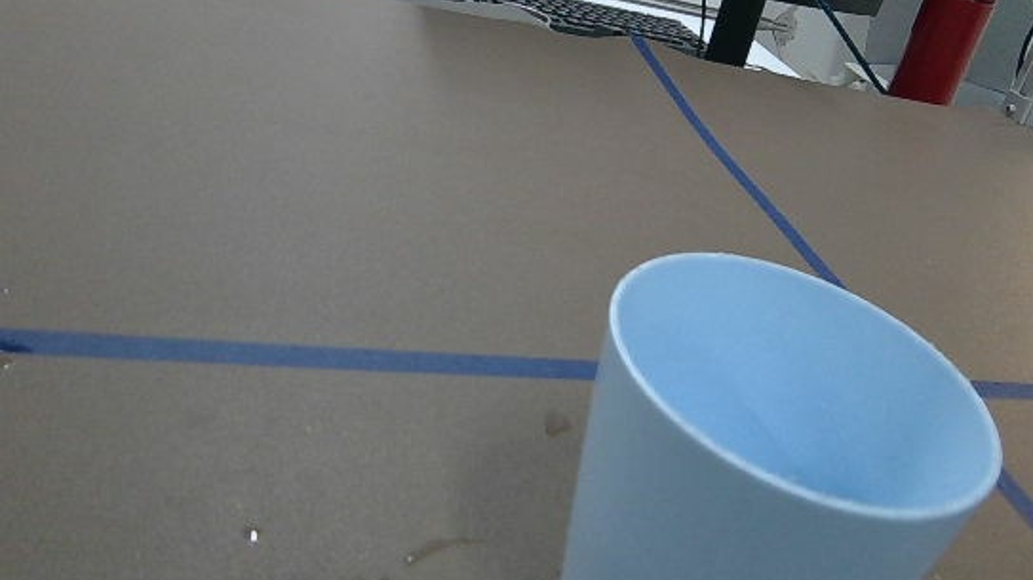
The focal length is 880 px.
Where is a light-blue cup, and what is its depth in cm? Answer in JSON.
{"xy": [788, 453], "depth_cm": 20.7}
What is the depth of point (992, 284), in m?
0.448
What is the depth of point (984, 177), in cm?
61.1
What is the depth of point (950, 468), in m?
0.171
